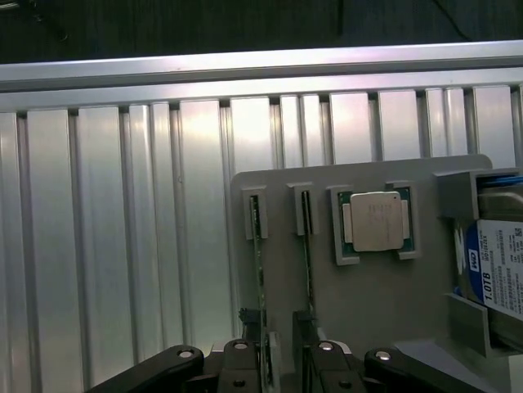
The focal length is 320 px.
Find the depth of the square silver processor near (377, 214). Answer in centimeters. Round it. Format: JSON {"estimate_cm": 24}
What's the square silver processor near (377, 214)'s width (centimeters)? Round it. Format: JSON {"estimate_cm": 4}
